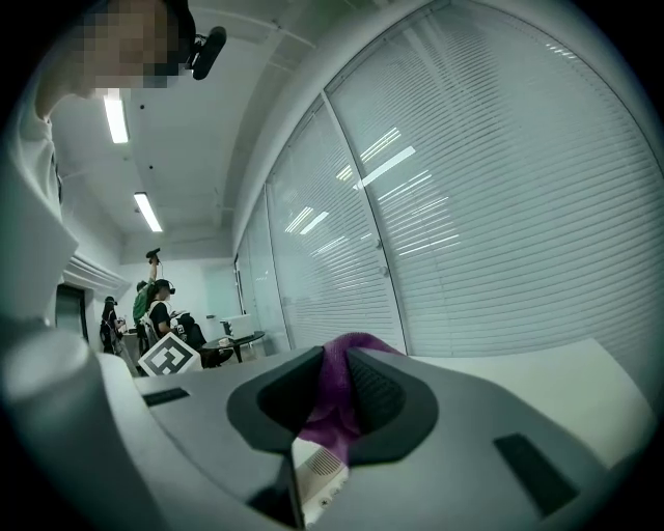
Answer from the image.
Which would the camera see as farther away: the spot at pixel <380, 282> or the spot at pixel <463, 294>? the spot at pixel <380, 282>
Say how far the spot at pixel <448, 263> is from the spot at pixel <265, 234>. 170 cm
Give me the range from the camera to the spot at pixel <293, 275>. 118 cm
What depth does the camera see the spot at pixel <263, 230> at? 169 cm
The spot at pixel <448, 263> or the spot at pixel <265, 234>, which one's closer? the spot at pixel <448, 263>
